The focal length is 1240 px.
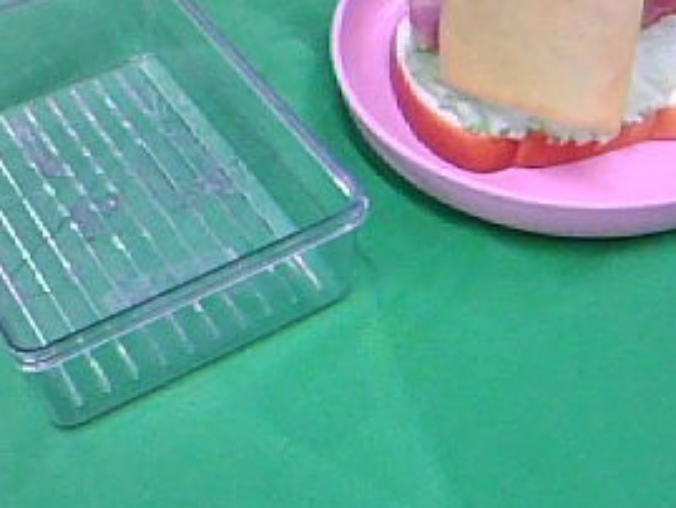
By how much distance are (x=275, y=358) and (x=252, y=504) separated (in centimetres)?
6.2

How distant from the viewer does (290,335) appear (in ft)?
1.512

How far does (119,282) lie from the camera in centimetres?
47.9

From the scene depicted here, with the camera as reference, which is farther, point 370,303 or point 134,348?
point 370,303

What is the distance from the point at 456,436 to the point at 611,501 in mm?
57

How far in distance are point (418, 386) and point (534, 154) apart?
0.119 meters

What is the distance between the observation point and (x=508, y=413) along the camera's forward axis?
43.4 cm

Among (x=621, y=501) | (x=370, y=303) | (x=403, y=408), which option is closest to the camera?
(x=621, y=501)

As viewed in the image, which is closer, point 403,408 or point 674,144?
point 403,408

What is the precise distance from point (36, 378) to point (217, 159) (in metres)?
0.142

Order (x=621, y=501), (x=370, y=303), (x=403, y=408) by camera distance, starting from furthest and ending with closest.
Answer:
1. (x=370, y=303)
2. (x=403, y=408)
3. (x=621, y=501)

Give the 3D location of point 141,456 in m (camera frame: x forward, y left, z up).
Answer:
(0.427, 0.068, -0.070)

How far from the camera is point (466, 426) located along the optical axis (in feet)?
1.413

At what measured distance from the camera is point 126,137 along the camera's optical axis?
536 millimetres

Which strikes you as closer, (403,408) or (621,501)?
(621,501)

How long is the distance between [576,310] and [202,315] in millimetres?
141

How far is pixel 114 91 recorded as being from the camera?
0.556 metres

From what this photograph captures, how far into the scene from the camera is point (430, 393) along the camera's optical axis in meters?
0.441

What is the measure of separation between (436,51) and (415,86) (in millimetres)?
22

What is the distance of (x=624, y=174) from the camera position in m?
0.506

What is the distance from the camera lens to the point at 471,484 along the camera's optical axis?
1.362 ft

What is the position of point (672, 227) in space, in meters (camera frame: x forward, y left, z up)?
(0.476, -0.128, 0.010)

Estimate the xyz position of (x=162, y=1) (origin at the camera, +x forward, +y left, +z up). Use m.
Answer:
(0.539, 0.075, 0.108)
